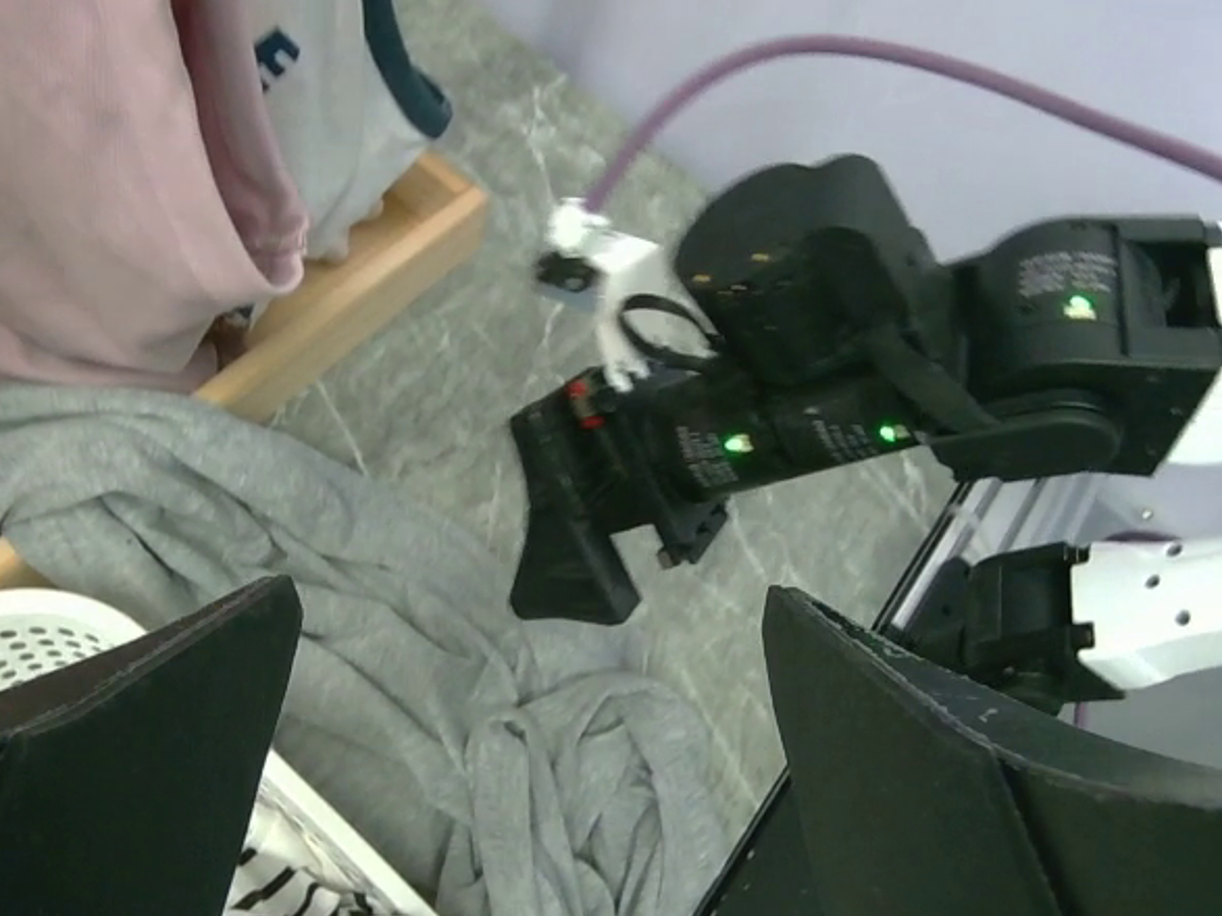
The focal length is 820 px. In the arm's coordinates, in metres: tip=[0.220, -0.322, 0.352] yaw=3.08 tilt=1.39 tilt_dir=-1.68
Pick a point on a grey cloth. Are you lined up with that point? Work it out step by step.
Grey cloth: at (525, 775)
Going straight down, the gripper lands at: (389, 828)
Gap right in the picture ~ 0.063 m
Gap up in the picture ~ 0.023 m
Picture right, in the arm's axes = (cos(yaw), sin(yaw)) = (cos(3.08), sin(3.08)) = (-0.998, 0.062)
Picture up, in the arm's axes = (-sin(yaw), cos(yaw)) = (-0.062, -0.998)
Move = gap right * picture right + gap up * picture up = 0.063 * (-0.998, 0.062) + 0.023 * (-0.062, -0.998) = (-0.064, -0.019) m
Goal = tip + move = (0.220, -0.322) + (-0.064, -0.019) = (0.156, -0.341) m
Distance to move = sqrt((-0.064)**2 + (-0.019)**2) = 0.067 m
Lined up (within 0.02 m)? 0.067 >= 0.02, so no
